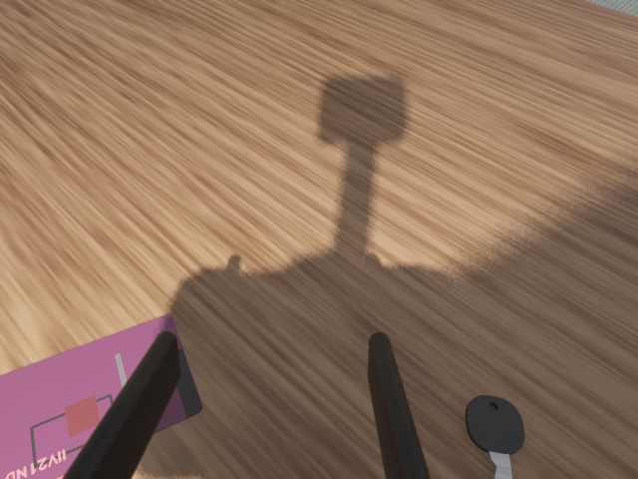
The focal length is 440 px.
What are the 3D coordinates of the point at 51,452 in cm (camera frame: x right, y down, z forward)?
(-10.7, 8.5, 17.6)

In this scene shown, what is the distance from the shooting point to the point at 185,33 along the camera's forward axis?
42.6 cm

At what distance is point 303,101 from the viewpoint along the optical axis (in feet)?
1.178

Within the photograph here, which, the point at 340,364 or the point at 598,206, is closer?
the point at 340,364

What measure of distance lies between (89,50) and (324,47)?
8.41 inches

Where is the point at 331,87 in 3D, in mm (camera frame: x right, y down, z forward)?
(11, -130, 376)

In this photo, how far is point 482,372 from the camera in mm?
211

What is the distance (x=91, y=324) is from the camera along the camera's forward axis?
0.215 m

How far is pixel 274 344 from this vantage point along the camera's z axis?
8.42 inches

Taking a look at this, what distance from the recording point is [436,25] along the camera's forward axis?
1.556 feet

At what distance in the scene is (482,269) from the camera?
25.3 cm

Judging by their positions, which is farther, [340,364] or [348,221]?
[348,221]

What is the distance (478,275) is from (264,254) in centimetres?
12.2

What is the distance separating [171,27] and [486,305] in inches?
15.42

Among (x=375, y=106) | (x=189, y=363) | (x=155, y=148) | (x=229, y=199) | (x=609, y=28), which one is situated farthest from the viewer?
(x=609, y=28)

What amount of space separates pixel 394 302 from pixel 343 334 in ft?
0.113

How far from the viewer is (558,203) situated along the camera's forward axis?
0.969 ft
